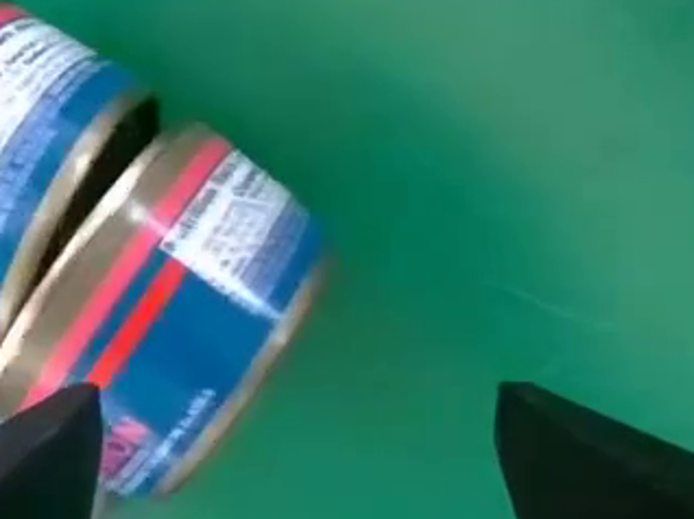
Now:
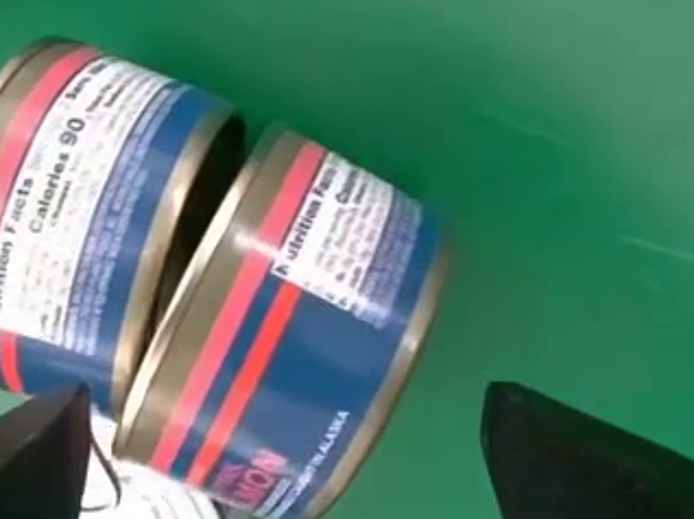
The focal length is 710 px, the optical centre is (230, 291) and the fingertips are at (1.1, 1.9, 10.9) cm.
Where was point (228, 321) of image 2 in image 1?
[110, 288]
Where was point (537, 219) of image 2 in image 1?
[415, 252]
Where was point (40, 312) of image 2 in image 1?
out of view
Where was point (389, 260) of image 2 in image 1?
[272, 255]
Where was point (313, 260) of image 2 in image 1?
[201, 243]
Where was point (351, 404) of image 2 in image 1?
[216, 385]
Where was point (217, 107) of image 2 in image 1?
[134, 86]
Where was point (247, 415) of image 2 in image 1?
[115, 383]
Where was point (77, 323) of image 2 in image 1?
out of view
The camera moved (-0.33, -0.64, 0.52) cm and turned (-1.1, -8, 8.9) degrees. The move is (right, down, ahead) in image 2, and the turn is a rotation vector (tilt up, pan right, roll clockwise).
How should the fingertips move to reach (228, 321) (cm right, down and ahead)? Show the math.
Same point in image 1: (110, 288)
Lens distortion: small
With the camera's turn undone = (110, 288) rotated by (1.1, 8, -8.9) degrees = (210, 285)
Shift in y = 285 − 321 = -36 px
Pixels from centre = 285 − 291 = -6 px
Depth = (focal length × move down − pixels from centre × move ahead) / shift = (710 × (-0.64) − (-6) × 0.52) / (-36) = (-454.4 − (-3.12)) / (-36) = -451.28 / (-36) = 12.5 cm
Right of the camera = (x − centre x) × depth / focal length = (228 − 230) × 12.5 / 710 = 0.0 cm
Down from the camera = (y − centre y) × depth / focal length = (321 − 291) × 12.5 / 710 = 0.5 cm
From the fingertips = (right, down, depth) − fingertips = (0.0, 0.5, 12.5) − (1.1, 1.9, 10.9) = (-1.1, -1.4, 1.6) cm
Between the fingers? no
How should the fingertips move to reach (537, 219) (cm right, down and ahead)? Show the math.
Same point in image 1: (415, 252)
Lens distortion: small
With the camera's turn undone = (415, 252) rotated by (1.1, 8, -8.9) degrees = (516, 199)
Shift in x = 516 − 537 = -21 px
Pixels from centre = 516 − 230 = 286 px
Depth = (focal length × move right − pixels from centre × move ahead) / shift = (710 × (-0.33) − 286 × 0.52) / (-21) = (-234.3 − 148.72) / (-21) = -383.02 / (-21) = 18.2 cm
Right of the camera = (x − centre x) × depth / focal length = (537 − 230) × 18.2 / 710 = 7.9 cm
Down from the camera = (y − centre y) × depth / focal length = (219 − 291) × 18.2 / 710 = -1.8 cm
From the fingertips = (right, down, depth) − fingertips = (7.9, -1.8, 18.2) − (1.1, 1.9, 10.9) = (6.8, -3.7, 7.3) cm
Between the fingers? no
